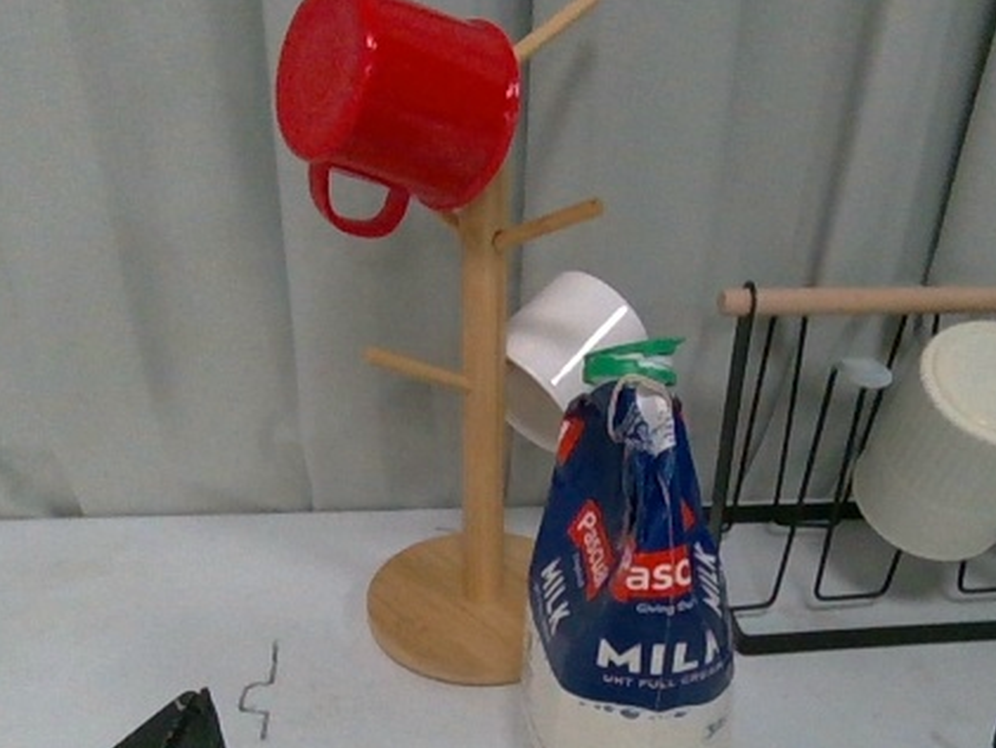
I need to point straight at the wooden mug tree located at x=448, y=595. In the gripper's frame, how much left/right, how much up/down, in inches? left: 1.5 inches / down: 9.3 inches
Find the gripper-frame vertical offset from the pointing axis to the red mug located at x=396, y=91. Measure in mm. up: 29 millimetres
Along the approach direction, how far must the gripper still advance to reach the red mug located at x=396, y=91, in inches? ~11.0 inches
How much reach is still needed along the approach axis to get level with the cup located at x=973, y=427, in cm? ~29.3 centimetres
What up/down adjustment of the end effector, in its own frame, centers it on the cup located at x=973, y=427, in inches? down: 4.2 inches
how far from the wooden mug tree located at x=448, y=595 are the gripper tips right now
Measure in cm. ~42.2 centimetres
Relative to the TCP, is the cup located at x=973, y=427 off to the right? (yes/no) yes
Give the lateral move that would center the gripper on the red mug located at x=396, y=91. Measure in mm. left: 46 millimetres
